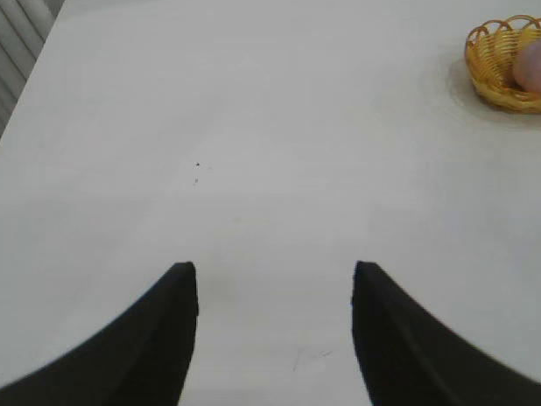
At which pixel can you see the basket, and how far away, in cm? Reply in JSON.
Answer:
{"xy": [497, 67], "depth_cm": 46.8}

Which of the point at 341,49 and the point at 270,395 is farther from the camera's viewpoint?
the point at 341,49

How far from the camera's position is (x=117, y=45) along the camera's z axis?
569 mm

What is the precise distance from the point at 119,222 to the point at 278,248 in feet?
0.488

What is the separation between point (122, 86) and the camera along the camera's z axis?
1.720 ft

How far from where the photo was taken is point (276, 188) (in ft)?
1.397

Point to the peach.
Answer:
(537, 67)

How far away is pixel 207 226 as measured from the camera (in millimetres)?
407

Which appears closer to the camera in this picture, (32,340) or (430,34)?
(32,340)

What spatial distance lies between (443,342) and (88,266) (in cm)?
36.3

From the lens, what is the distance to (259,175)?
1.431 feet

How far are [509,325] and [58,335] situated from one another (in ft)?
1.124

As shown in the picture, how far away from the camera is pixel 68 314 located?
368 millimetres

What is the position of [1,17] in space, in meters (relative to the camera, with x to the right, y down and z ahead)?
(-0.342, -0.237, 0.578)

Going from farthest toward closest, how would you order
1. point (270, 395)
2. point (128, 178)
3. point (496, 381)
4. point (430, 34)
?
point (430, 34) → point (128, 178) → point (270, 395) → point (496, 381)

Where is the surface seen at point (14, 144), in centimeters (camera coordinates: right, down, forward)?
(-26.8, -6.1, 47.9)

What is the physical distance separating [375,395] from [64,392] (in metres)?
0.066

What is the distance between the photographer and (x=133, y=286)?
37.8cm

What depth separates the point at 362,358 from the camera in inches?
4.40
